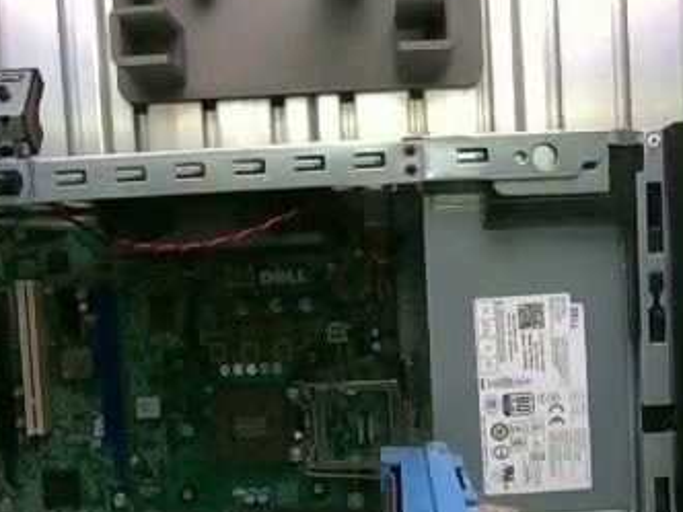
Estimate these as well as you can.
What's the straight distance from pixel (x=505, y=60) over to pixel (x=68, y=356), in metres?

roughly 0.297m

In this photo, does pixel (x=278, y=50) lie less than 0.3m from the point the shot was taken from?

no

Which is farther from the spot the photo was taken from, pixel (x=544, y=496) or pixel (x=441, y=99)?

pixel (x=441, y=99)

